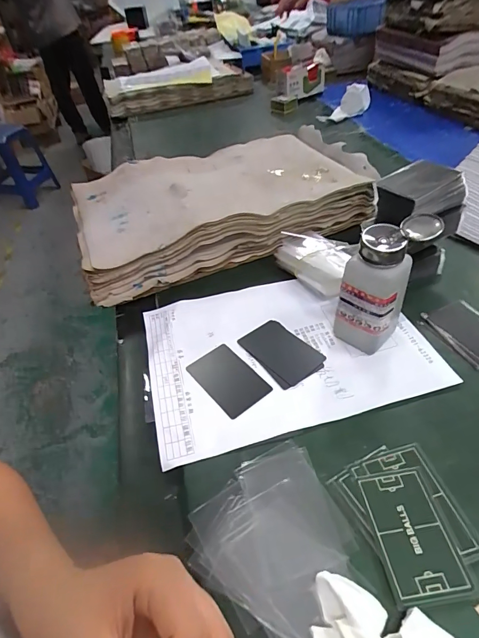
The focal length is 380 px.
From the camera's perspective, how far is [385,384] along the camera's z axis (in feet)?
1.223

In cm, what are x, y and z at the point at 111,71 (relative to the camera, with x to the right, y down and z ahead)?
(-47.0, -91.3, 138.5)

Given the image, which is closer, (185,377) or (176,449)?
(176,449)

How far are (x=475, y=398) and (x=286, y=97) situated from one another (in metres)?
1.057

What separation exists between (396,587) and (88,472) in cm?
112.2

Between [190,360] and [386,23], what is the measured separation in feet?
4.001

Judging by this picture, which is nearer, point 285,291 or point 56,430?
point 285,291

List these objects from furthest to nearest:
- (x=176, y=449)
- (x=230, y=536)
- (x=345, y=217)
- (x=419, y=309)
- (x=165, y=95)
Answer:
1. (x=165, y=95)
2. (x=345, y=217)
3. (x=419, y=309)
4. (x=176, y=449)
5. (x=230, y=536)

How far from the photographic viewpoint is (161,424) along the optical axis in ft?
1.183

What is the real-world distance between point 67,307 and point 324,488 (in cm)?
164.6

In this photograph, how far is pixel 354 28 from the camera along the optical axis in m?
1.306

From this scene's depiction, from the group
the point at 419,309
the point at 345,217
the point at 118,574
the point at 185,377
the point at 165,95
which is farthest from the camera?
the point at 165,95

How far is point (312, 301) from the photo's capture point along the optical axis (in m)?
0.466

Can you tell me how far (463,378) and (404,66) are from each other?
42.18 inches

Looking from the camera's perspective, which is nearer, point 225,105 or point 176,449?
point 176,449

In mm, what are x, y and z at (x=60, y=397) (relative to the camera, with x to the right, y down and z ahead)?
(-638, 280, 1339)

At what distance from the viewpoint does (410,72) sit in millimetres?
1050

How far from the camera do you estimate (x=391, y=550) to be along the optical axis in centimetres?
27.0

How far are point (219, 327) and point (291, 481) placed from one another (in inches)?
7.62

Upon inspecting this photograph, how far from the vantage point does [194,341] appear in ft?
1.415

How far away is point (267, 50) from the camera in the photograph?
1596mm

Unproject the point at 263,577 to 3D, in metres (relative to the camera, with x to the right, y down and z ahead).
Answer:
(0.017, 0.182, 0.265)

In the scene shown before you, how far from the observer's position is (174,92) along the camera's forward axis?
1163mm
